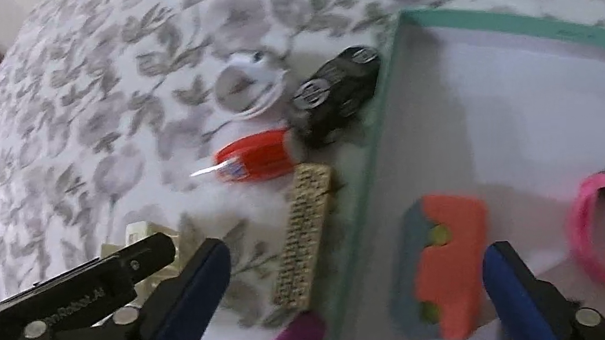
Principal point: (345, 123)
Q1. Using a camera-centered coordinate system with x right, y down, z forward, where is the red glue bottle, in cm?
A1. (-5.5, 1.1, 20.1)

Q2. Roughly where is the black toy car relative to the camera, in cm? Use x right, y down, z forward for the axes and give x, y, z.
A2. (-0.8, -3.0, 20.1)

Q3. Give the 3D coordinates of the gold rectangular hair clip relative to the camera origin, in cm, with the axis convention x right, y down, z forward.
A3. (-2.7, 4.9, 18.3)

